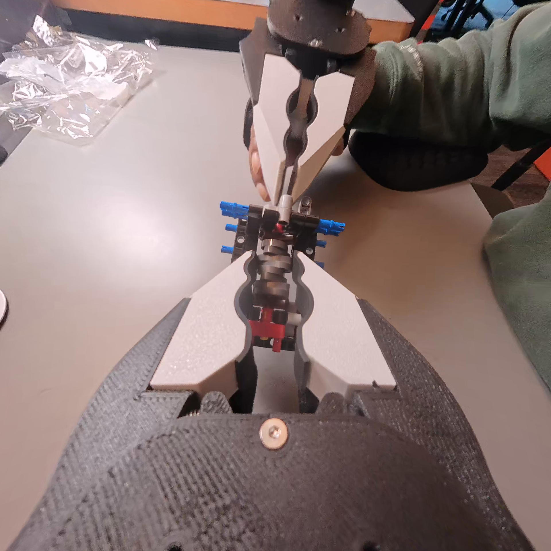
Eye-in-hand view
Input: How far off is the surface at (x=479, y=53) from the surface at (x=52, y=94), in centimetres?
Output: My estimate is 52.1 cm.
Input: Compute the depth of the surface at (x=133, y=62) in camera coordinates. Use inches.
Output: Maybe 14.1 in.
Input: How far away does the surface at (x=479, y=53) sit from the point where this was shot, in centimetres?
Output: Roughly 25.5 cm.
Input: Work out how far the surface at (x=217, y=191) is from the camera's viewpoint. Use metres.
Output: Approximately 0.264 m.
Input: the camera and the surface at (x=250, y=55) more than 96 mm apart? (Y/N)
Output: Y
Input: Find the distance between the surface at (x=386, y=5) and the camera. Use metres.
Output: I'd say 0.468 m.
